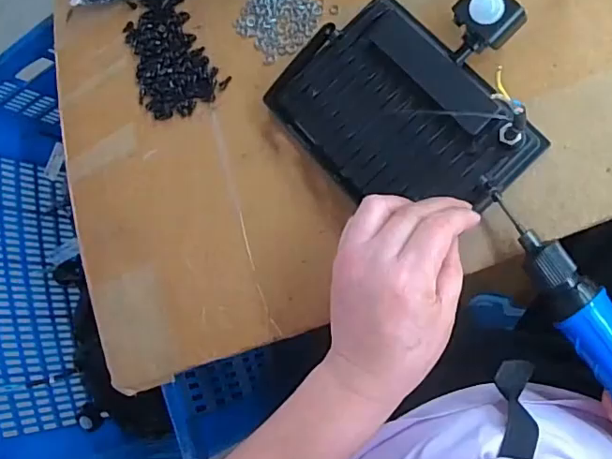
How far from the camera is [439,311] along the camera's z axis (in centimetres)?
34.1

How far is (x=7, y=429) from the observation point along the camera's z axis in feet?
2.483

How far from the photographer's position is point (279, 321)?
0.453 m

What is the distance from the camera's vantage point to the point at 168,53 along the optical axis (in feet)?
1.685

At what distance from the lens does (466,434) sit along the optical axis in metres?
0.362

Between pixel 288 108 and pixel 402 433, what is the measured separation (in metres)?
0.263

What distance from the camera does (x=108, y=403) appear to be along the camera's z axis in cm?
89.9

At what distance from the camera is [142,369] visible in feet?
1.650

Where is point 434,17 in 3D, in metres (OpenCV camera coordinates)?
(0.093, -0.163, 0.415)

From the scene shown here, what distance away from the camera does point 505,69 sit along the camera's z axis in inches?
15.66

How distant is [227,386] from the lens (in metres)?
0.686

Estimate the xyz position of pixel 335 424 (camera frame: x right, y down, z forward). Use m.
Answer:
(0.014, 0.120, 0.344)

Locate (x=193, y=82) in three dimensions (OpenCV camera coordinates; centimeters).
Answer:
(-10.5, -12.7, 49.8)
